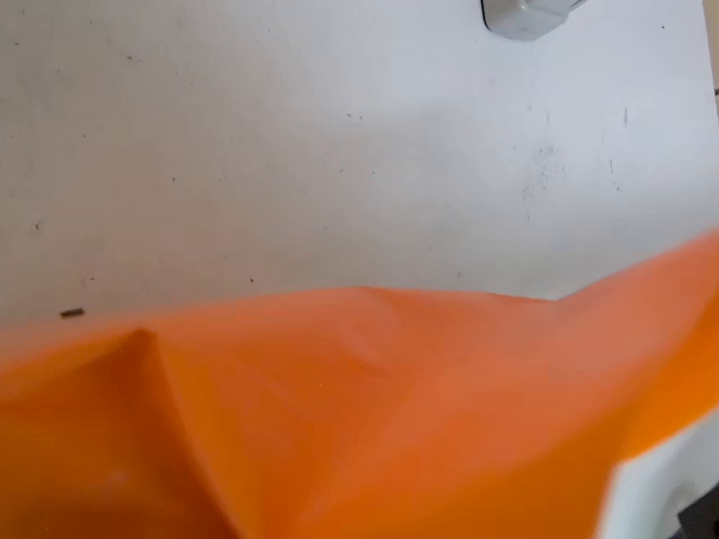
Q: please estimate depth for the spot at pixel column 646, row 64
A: 17.8 in
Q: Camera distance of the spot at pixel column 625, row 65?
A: 17.0 in
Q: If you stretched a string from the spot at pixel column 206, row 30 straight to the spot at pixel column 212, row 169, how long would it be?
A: 2.1 in
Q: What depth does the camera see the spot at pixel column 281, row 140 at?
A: 9.6 in
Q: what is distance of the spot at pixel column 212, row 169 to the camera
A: 8.8 in
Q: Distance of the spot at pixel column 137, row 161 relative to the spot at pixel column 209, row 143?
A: 1.2 in
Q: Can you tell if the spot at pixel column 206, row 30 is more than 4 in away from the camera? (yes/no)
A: Yes
